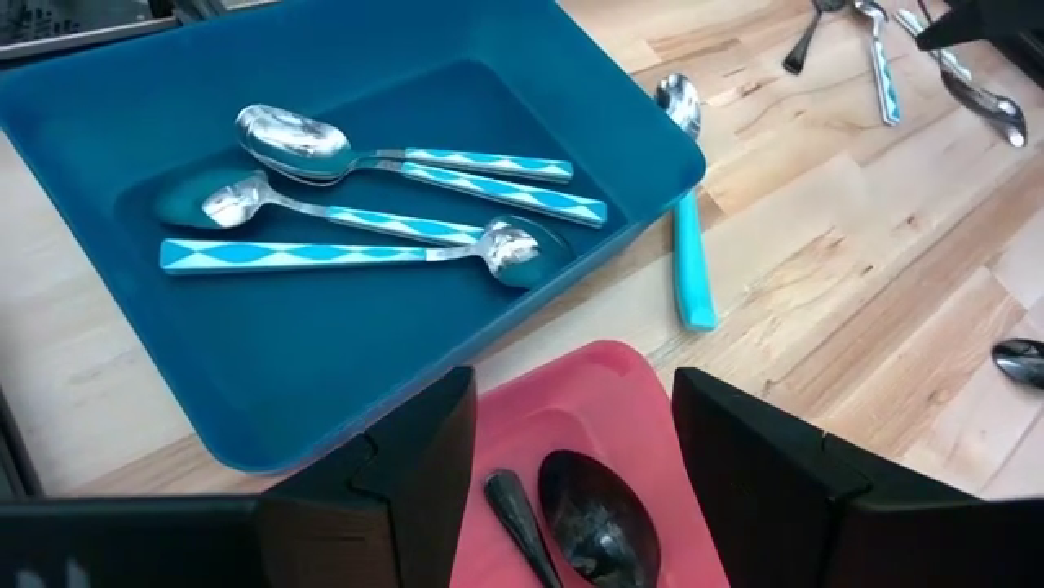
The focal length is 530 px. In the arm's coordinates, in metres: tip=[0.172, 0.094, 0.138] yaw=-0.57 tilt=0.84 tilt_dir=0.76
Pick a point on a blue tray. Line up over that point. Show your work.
Blue tray: pixel (291, 351)
Going straight down, the gripper lands at: (465, 485)
Gap right in the image ≈ -0.086 m
Gap up in the image ≈ 0.058 m
Image right, in the arm's axes = (cos(yaw), sin(yaw)) = (cos(-0.57), sin(-0.57)) = (0.842, -0.540)
Image up, in the arm's axes = (-sin(yaw), cos(yaw)) = (0.540, 0.842)
Move = gap right · image right + gap up · image up = -0.086 · (0.842, -0.540) + 0.058 · (0.540, 0.842) = (-0.041, 0.095) m
Goal = tip + move = (0.172, 0.094) + (-0.041, 0.095) = (0.131, 0.189) m
Distance to move = √((-0.041)² + 0.095²) = 0.103 m
Lined up to begin with (within 0.02 m)? 0.103 ≥ 0.02, so no
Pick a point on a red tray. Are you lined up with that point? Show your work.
Red tray: pixel (589, 407)
Going straight down, the gripper lands at: (465, 485)
Gap right in the image ≈ 0.062 m
Gap up in the image ≈ 0.040 m
Image right, in the arm's axes = (cos(yaw), sin(yaw)) = (cos(-0.57), sin(-0.57)) = (0.842, -0.540)
Image up, in the arm's axes = (-sin(yaw), cos(yaw)) = (0.540, 0.842)
Move = gap right · image right + gap up · image up = 0.062 · (0.842, -0.540) + 0.040 · (0.540, 0.842) = (0.074, 0.000) m
Goal = tip + move = (0.172, 0.094) + (0.074, 0.000) = (0.246, 0.094) m
Distance to move = √(0.074² + 0.000²) = 0.074 m
Lined up (within 0.02 m)? 0.074 ≥ 0.02, so no
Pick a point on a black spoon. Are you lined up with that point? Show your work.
Black spoon: pixel (596, 515)
Going straight down, the gripper lands at: (465, 485)
Gap right in the image ≈ 0.059 m
Gap up in the image ≈ -0.012 m
Image right, in the arm's axes = (cos(yaw), sin(yaw)) = (cos(-0.57), sin(-0.57)) = (0.842, -0.540)
Image up, in the arm's axes = (-sin(yaw), cos(yaw)) = (0.540, 0.842)
Move = gap right · image right + gap up · image up = 0.059 · (0.842, -0.540) + (-0.012) · (0.540, 0.842) = (0.043, -0.042) m
Goal = tip + move = (0.172, 0.094) + (0.043, -0.042) = (0.215, 0.052) m
Distance to move = √(0.043² + (-0.042)²) = 0.060 m
Lined up (within 0.02 m)? 0.060 ≥ 0.02, so no
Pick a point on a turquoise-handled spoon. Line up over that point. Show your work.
Turquoise-handled spoon: pixel (216, 201)
Going straight down, the gripper lands at: (465, 485)
Gap right in the image ≈ -0.131 m
Gap up in the image ≈ 0.126 m
Image right, in the arm's axes = (cos(yaw), sin(yaw)) = (cos(-0.57), sin(-0.57)) = (0.842, -0.540)
Image up, in the arm's axes = (-sin(yaw), cos(yaw)) = (0.540, 0.842)
Move = gap right · image right + gap up · image up = -0.131 · (0.842, -0.540) + 0.126 · (0.540, 0.842) = (-0.042, 0.177) m
Goal = tip + move = (0.172, 0.094) + (-0.042, 0.177) = (0.130, 0.271) m
Distance to move = √((-0.042)² + 0.177²) = 0.182 m
Lined up to begin with (within 0.02 m)? 0.182 ≥ 0.02, so no
